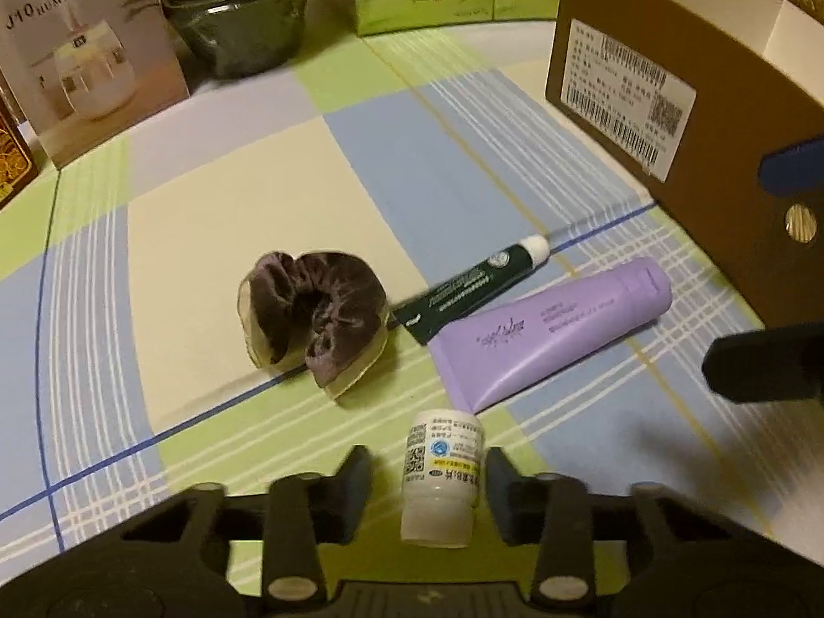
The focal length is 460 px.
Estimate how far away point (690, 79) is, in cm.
18.0
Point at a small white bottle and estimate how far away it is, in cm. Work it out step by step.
Location: (440, 476)
Edges: (432, 547), (450, 409)
Size in the image = √((450 - 432)² + (547 - 409)²) = 139 px
Physical size ≈ 4.9 cm
Depth = focal length · physical size / size in the image = 460 · 4.9 / 139 = 16.2 cm
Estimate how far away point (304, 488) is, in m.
0.095
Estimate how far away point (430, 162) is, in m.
0.260
